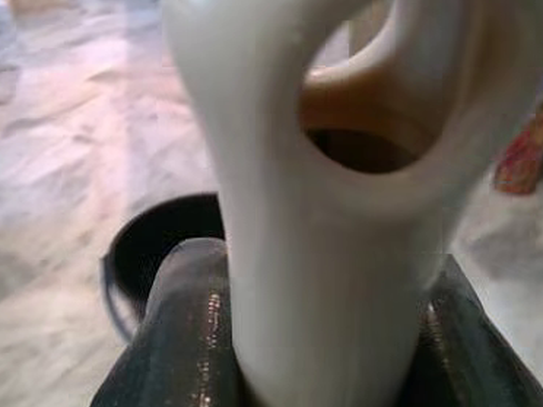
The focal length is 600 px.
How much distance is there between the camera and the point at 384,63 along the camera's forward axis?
0.064 meters

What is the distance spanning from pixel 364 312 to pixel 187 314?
0.022 metres

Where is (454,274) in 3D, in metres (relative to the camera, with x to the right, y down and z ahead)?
(0.025, 0.010, 0.081)

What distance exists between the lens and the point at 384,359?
2.38 inches

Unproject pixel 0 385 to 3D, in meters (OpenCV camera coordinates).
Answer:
(-0.496, 0.334, 1.063)

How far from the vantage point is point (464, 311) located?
0.073m

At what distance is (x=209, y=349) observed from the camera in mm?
64

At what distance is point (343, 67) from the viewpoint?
6.6cm

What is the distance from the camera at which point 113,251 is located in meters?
0.911

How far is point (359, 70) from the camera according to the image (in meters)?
0.065

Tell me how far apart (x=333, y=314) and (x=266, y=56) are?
0.080 feet

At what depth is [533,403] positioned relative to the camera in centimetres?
6.1

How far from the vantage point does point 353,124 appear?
0.211 ft

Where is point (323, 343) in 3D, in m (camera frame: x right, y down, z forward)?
(0.005, 0.014, 0.058)
